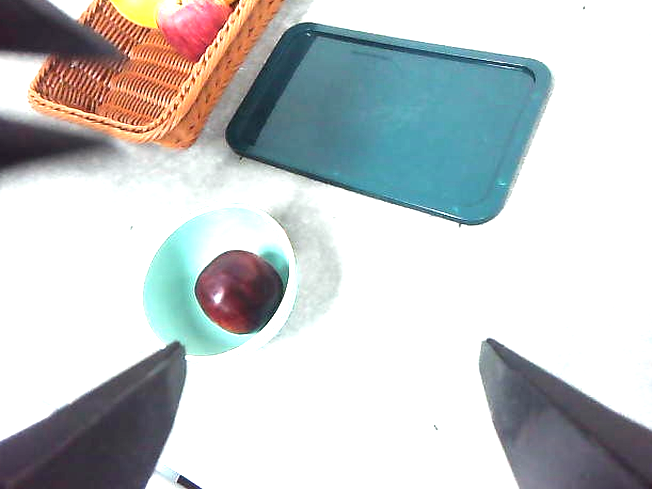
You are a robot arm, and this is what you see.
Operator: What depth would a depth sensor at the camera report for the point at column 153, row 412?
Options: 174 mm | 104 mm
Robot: 104 mm
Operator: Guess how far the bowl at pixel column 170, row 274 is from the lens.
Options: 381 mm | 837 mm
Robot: 381 mm
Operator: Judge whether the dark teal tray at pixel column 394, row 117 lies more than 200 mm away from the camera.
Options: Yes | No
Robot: Yes
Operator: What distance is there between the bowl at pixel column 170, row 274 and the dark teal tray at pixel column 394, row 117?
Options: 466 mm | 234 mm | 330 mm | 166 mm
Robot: 234 mm
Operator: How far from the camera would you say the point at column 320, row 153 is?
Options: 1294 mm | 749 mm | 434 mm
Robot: 434 mm
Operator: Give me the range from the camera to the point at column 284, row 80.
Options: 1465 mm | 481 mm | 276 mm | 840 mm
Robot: 481 mm
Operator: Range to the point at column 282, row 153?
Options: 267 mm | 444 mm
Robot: 444 mm
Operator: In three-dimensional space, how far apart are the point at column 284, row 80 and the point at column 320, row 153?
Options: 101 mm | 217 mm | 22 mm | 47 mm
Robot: 101 mm
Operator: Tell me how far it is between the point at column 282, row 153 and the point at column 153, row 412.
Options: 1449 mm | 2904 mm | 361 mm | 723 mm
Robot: 361 mm
